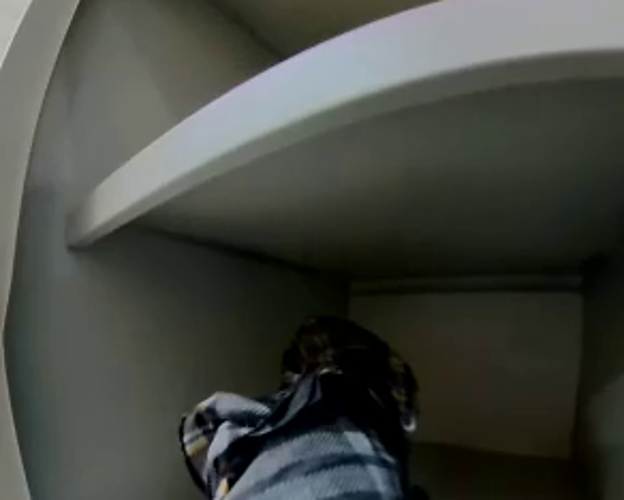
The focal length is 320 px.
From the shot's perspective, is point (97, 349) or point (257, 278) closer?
point (97, 349)

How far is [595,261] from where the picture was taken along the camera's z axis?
0.248m

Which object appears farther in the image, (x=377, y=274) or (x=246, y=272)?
(x=377, y=274)

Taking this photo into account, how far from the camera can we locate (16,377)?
0.111 m

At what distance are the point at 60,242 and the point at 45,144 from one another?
53mm

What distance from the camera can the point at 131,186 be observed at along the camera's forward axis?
0.122 m

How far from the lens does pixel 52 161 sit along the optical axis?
0.152 m

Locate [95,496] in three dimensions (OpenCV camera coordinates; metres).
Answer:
(-0.127, 0.130, 0.124)

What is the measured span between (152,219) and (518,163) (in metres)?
0.167

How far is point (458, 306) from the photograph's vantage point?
0.377 meters

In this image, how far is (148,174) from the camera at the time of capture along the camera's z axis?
0.382ft

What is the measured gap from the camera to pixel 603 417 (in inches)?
7.48

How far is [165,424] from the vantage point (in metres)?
0.180

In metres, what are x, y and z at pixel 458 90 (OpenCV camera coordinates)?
(0.030, -0.035, 0.068)

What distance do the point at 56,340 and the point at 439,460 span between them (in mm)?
382

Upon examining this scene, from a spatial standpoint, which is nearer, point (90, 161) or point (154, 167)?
point (154, 167)

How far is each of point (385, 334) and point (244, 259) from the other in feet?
0.779

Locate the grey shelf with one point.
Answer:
[473,67]
